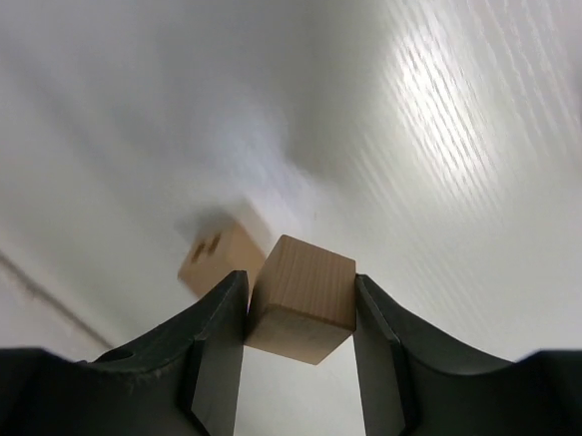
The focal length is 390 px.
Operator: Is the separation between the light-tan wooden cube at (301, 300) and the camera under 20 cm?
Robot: yes
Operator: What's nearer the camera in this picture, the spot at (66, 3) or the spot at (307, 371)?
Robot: the spot at (66, 3)
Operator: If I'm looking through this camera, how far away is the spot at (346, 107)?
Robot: 16.5 cm
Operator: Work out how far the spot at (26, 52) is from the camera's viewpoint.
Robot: 16.6 cm
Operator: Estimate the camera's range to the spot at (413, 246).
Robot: 19.8 cm
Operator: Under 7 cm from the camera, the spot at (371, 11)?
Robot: no
